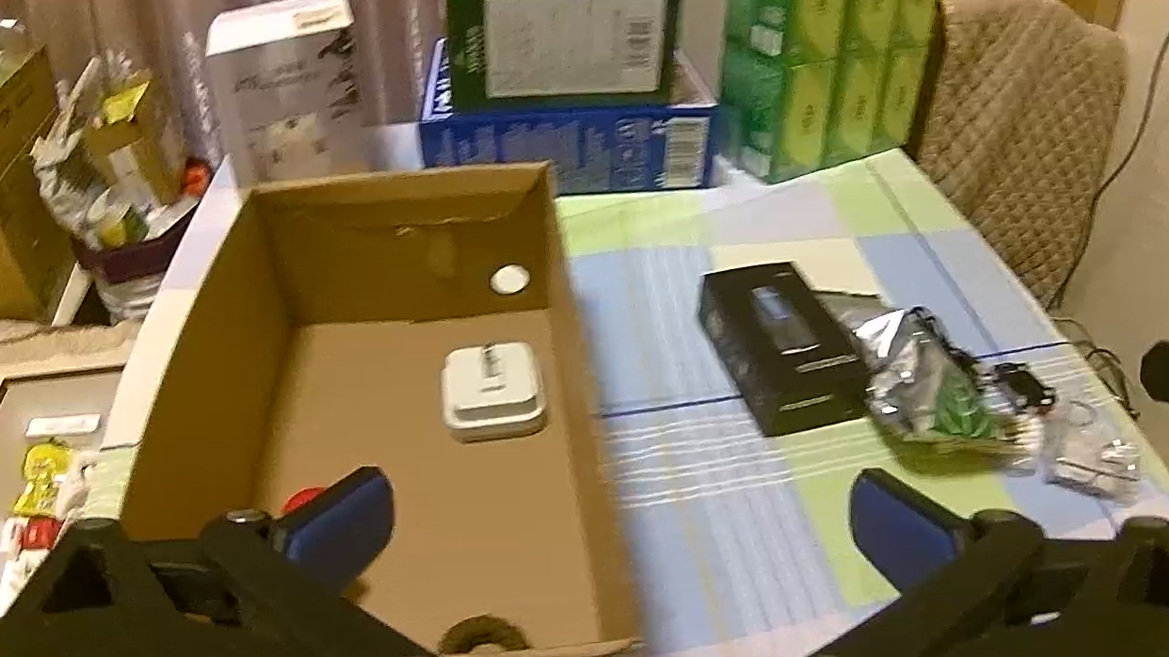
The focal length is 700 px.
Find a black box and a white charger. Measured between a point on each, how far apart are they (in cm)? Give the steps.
Black box: at (795, 368), depth ≈ 44.9 cm
White charger: at (492, 385), depth ≈ 43.4 cm
Offset across the image ≈ 19.5 cm
Depth offset = 44.9 − 43.4 = 1.5 cm
Straight-line distance = √(offset across the image² + depth offset²) = √(19.5² + 1.5²) = 19.6 cm
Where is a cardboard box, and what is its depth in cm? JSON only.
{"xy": [560, 11], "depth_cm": 54.9}
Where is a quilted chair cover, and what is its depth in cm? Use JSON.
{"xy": [1026, 101], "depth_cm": 84.4}
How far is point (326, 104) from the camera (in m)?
0.572
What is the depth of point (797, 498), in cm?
41.9
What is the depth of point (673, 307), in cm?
55.6
